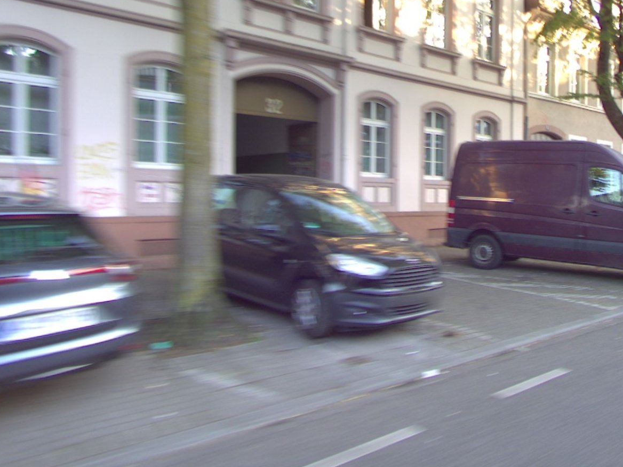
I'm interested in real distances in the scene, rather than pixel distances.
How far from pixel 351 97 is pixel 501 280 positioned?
18.9 feet

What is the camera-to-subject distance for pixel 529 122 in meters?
16.5

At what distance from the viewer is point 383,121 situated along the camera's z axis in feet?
43.6

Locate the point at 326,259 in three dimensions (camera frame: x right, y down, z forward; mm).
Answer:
(167, 257, 5514)

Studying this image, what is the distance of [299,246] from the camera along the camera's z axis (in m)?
5.82

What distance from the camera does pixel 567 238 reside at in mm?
9543

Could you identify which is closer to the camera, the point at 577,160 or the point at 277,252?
the point at 277,252

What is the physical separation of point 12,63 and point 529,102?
1407cm

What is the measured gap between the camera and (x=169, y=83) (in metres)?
10.7

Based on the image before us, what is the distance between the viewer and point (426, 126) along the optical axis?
1426 cm

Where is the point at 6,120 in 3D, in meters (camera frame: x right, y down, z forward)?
(-5.06, -1.84, 9.37)

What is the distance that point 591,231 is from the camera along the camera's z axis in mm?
9270

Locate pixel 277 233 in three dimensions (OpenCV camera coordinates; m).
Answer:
(-0.37, 0.00, 6.06)

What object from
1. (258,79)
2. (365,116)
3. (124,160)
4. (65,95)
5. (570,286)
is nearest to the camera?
(570,286)

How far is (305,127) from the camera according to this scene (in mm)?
13122

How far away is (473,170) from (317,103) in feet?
13.6

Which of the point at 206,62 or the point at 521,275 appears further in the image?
the point at 521,275

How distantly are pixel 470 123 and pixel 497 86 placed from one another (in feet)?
5.90

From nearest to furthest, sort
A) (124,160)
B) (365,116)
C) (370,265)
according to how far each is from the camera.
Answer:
(370,265) → (124,160) → (365,116)

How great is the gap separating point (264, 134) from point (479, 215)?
275 inches

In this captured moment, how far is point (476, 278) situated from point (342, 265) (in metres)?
4.67

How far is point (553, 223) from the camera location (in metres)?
9.72

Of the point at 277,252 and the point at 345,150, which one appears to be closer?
the point at 277,252
